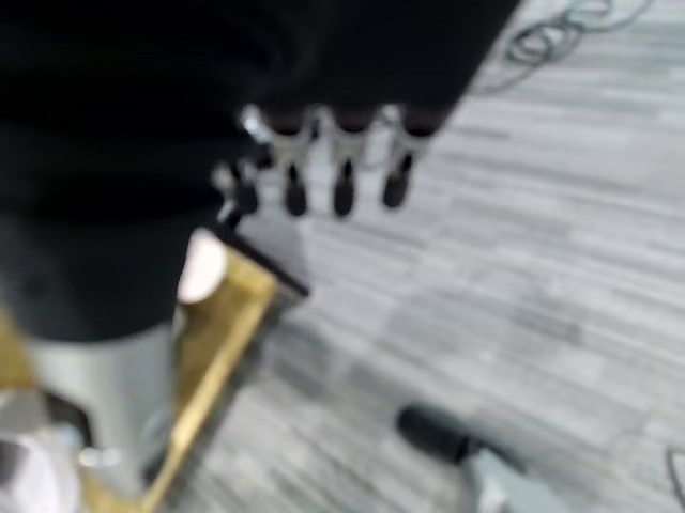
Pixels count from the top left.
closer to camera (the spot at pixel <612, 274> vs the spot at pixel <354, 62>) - the spot at pixel <354, 62>
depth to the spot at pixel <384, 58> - 7.7 cm
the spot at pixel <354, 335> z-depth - 72.2 cm
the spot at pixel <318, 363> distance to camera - 72.8 cm
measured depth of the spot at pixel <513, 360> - 59.7 cm
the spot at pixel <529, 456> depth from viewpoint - 54.2 cm
